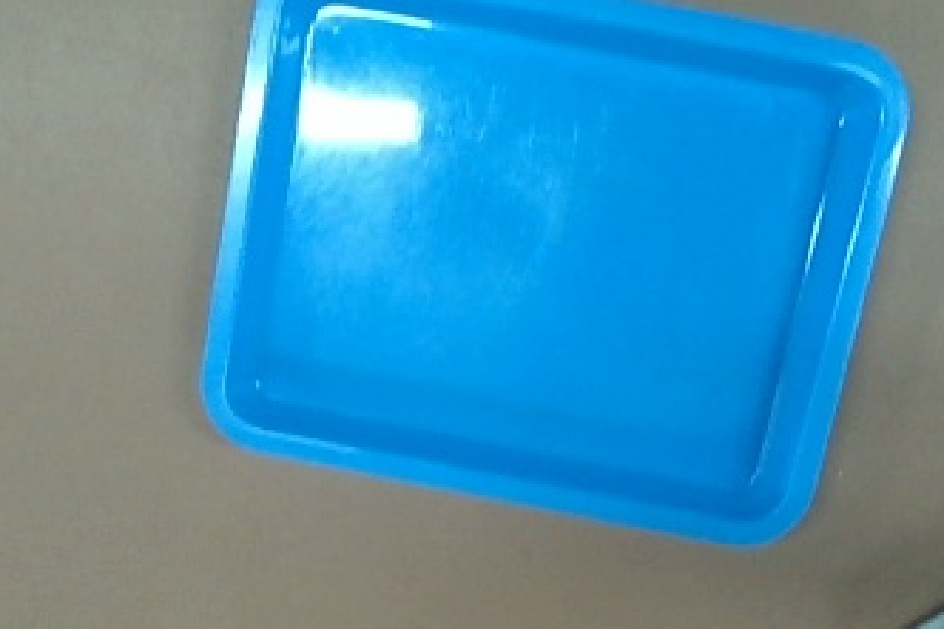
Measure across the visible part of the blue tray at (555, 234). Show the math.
True span: about 33.1 cm
Edges: (232, 186), (860, 305)
Span in pixels = sqrt((860 - 232)^2 + (305 - 186)^2) = 639 px
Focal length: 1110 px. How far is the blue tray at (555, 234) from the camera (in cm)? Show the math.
Depth = focal length * true span / span in pixels = 1110 * 33.1 / 639 = 57.5 cm
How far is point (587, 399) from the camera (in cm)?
61.3
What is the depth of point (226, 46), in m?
0.588
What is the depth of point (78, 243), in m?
0.612
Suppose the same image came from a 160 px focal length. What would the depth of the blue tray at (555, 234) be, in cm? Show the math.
Depth = focal length * true span / span in pixels = 160 * 33.1 / 639 = 8.3 cm
